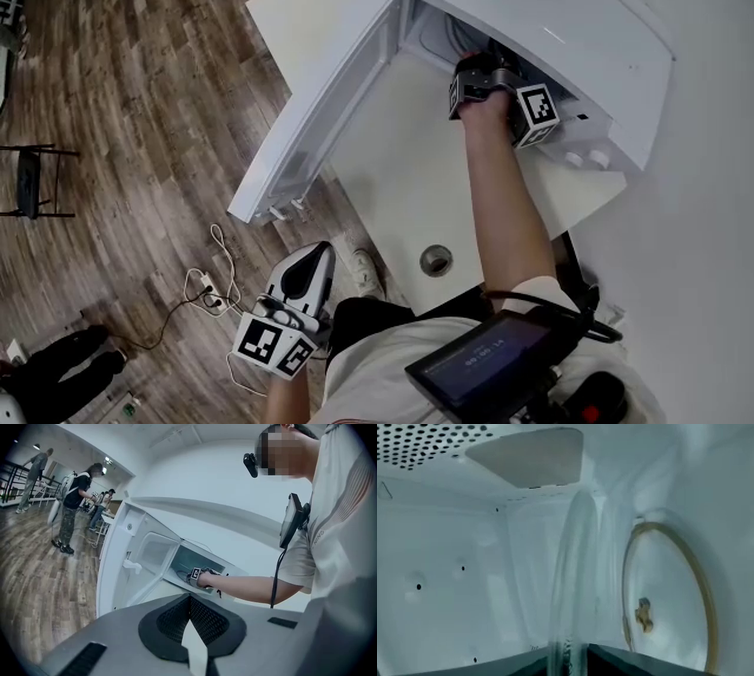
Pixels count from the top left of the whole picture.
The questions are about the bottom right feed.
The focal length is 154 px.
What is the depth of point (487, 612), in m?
0.200
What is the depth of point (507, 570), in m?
0.247
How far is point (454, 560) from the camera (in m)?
0.155
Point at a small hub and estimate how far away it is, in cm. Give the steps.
Location: (642, 615)
Endpoints: (640, 598), (645, 633)
Apparent size = sqrt((645 - 640)^2 + (633 - 598)^2) = 35 px
Real size: about 3.7 cm
Depth = focal length * real size / apparent size = 154 * 3.7 / 35 = 16.3 cm
